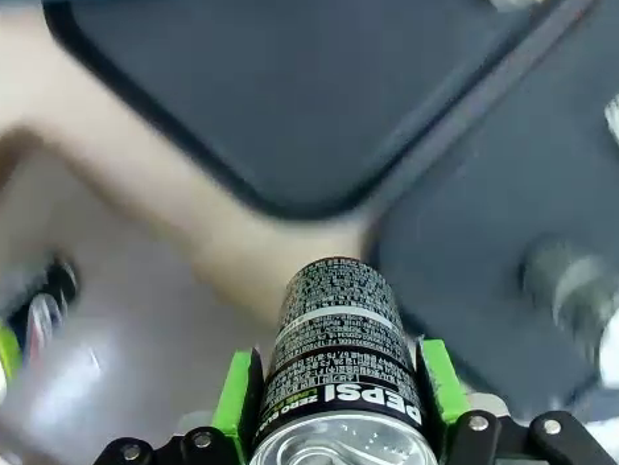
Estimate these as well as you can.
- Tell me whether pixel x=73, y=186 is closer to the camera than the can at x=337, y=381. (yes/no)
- no
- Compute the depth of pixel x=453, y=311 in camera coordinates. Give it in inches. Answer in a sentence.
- Pixel x=453, y=311 sits 13.0 in from the camera.
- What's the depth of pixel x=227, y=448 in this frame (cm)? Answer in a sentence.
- Pixel x=227, y=448 lies at roughly 9.6 cm from the camera.
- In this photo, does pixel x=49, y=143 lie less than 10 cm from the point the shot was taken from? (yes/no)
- no
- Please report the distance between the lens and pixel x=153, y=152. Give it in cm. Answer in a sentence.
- From where the picture was taken, pixel x=153, y=152 is about 28.4 cm away.
